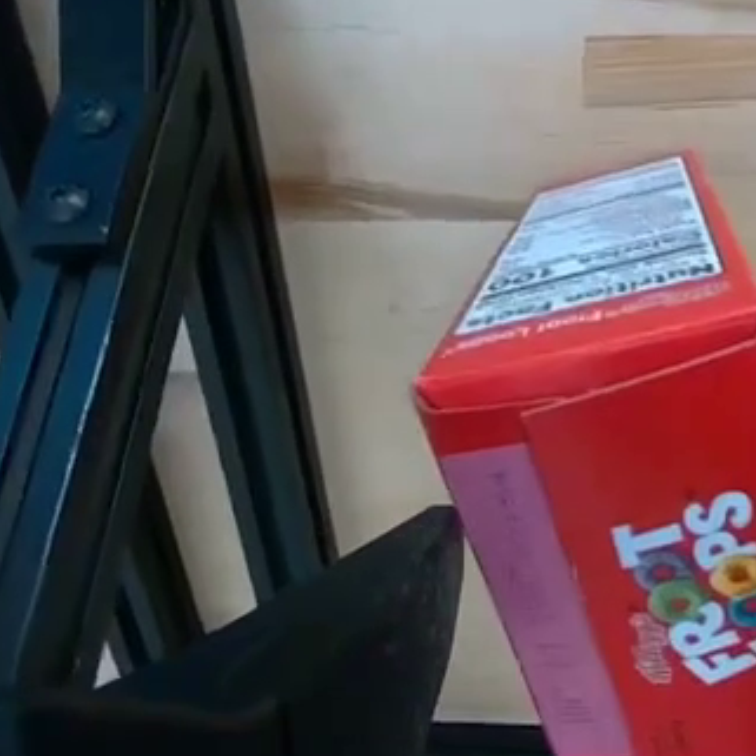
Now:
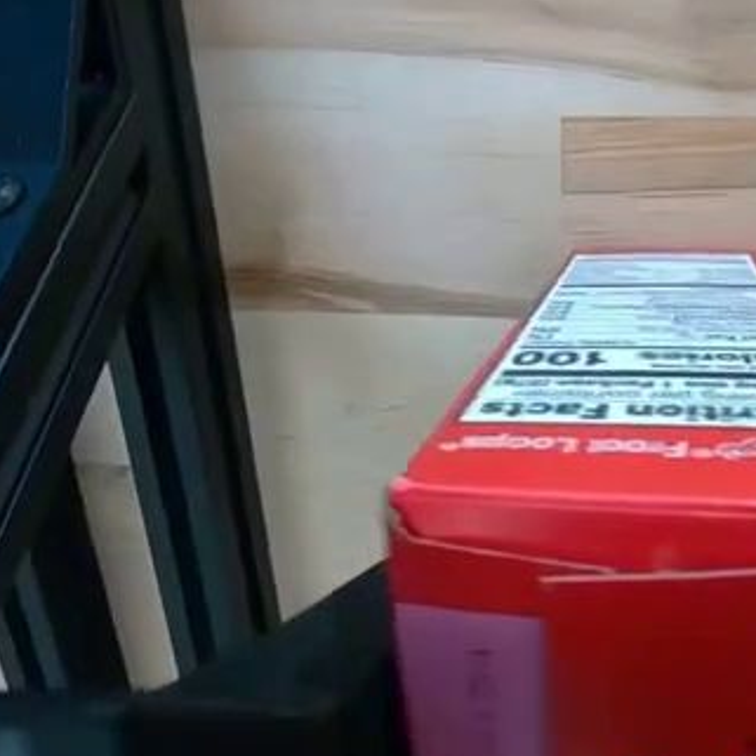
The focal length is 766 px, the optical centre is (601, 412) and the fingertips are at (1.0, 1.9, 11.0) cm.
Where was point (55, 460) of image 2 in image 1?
[163, 359]
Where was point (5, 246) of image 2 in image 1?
[114, 162]
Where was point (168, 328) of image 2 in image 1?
[229, 240]
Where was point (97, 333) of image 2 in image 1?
[186, 243]
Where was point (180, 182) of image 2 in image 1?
[231, 103]
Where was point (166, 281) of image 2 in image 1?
[226, 195]
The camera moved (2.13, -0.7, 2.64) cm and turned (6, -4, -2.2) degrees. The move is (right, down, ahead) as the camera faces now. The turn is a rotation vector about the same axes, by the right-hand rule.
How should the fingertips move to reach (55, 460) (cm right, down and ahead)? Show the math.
Same point in image 1: (163, 359)
Lens distortion: small
With the camera's turn undone = (163, 359) rotated by (-6, 4, 2.2) degrees = (233, 425)
Disparity in x = 233 - 55 = 178 px
Pixels from centre = 233 - 601 = -368 px
Depth = (focal length × move right - pixels from centre × move ahead) / disparity = (766 × 2.13 - (-368) × 2.64) / 178 = (1631.58 - (-971.52)) / 178 = 2603.1 / 178 = 14.6 cm
Right of the camera = (x - centre x) × depth / focal length = (55 - 601) × 14.6 / 766 = -10.4 cm
Down from the camera = (y - centre y) × depth / focal length = (460 - 412) × 14.6 / 766 = 0.9 cm
Offset = (right, down, depth) - fingertips = (-10.4, 0.9, 14.6) - (1.0, 1.9, 11.0) = (-11.4, -1.0, 3.6) cm
Between the fingers? no
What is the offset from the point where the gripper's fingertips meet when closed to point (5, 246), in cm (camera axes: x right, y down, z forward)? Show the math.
Same point in image 1: (114, 162)
Lens distortion: small
With the camera's turn undone = (114, 162) rotated by (-6, 4, 2.2) degrees = (206, 240)
Disparity in x = 206 - 5 = 201 px
Pixels from centre = 206 - 601 = -395 px
Depth = (focal length × move right - pixels from centre × move ahead) / disparity = (766 × 2.13 - (-395) × 2.64) / 201 = (1631.58 - (-1042.8)) / 201 = 2674.38 / 201 = 13.3 cm
Right of the camera ≈ -10.5 cm
Down from the camera ≈ -2.9 cm
Offset = (right, down, depth) - fingertips = (-10.5, -2.9, 13.3) - (1.0, 1.9, 11.0) = (-11.5, -4.8, 2.3) cm
Between the fingers? no
